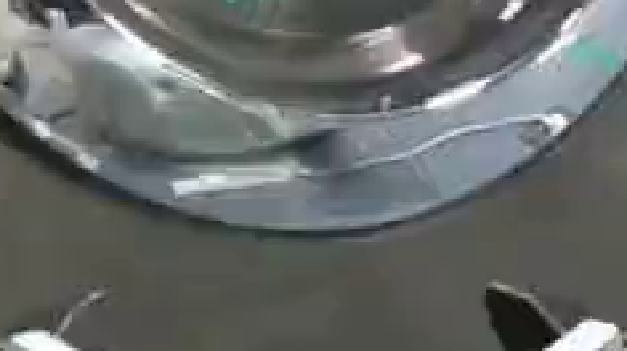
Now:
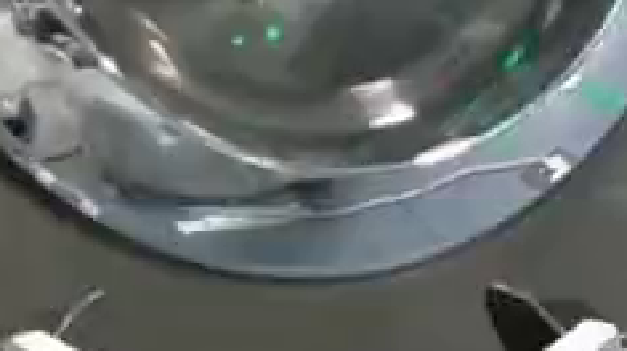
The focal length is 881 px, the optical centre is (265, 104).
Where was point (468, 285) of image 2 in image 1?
[473, 241]
